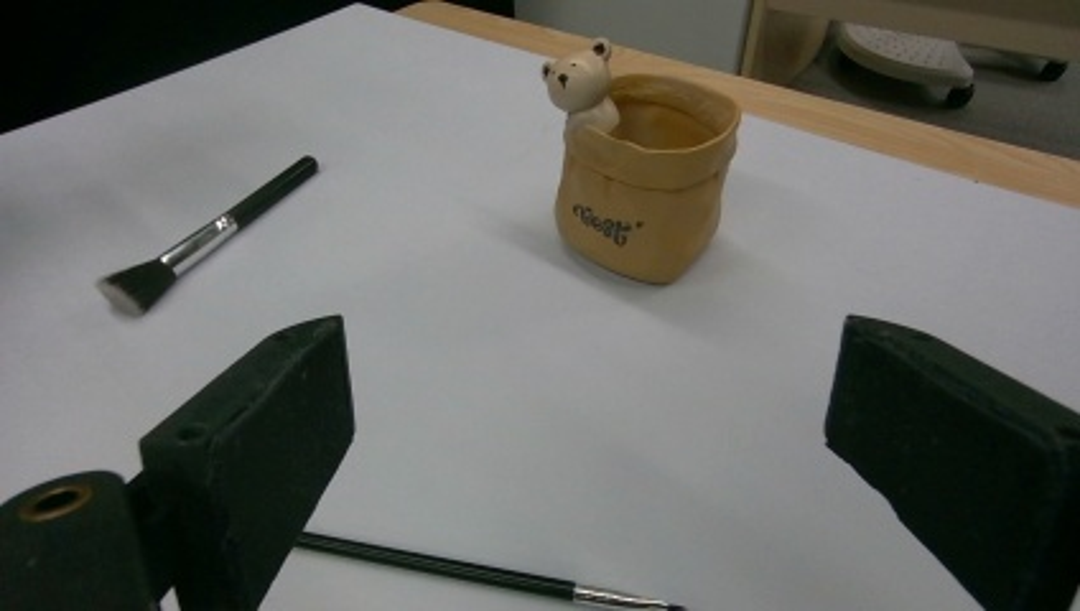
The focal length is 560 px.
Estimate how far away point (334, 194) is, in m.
0.353
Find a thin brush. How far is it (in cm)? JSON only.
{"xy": [492, 576], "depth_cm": 18.6}
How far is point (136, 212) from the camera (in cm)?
35.2
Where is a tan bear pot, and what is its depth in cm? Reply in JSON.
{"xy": [650, 179], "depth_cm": 23.3}
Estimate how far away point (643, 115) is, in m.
0.280
